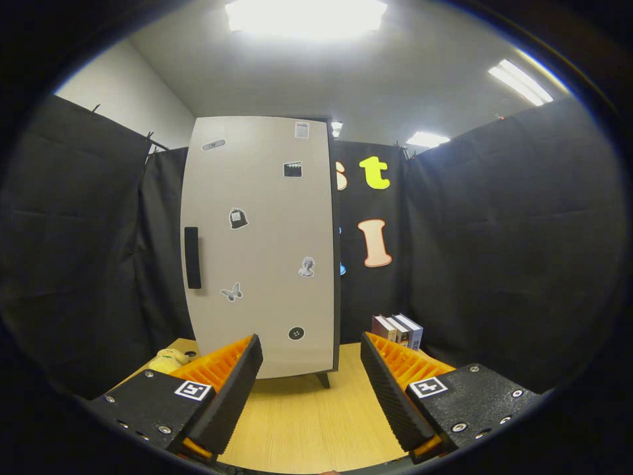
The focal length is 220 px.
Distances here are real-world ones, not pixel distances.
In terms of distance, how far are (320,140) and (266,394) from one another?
2.761ft

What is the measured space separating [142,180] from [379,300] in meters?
1.722

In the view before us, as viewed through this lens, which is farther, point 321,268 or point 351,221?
point 351,221

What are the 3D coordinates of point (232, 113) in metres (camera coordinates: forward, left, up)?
(2.262, 1.103, 1.912)

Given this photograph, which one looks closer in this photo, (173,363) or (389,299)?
(173,363)

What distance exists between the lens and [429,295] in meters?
1.041

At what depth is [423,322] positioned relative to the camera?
1025 millimetres

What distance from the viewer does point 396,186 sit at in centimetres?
130.9

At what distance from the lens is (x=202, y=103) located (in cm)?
189.7

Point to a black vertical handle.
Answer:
(193, 257)

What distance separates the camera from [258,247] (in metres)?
0.394

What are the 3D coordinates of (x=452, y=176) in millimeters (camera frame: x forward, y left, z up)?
(949, -726, 382)

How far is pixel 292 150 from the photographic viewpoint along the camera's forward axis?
425mm

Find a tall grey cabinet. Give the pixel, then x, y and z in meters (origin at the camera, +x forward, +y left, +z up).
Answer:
[259,244], at (0.395, 0.107, -0.014)

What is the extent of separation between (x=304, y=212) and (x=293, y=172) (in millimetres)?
100

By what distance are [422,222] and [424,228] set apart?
0.142 feet

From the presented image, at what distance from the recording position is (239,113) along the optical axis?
7.557 feet

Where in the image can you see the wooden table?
[308,422]

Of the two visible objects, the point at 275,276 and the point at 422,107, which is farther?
the point at 422,107

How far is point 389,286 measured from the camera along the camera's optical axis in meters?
1.184

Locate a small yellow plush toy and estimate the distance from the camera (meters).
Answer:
(169, 360), 0.500 meters
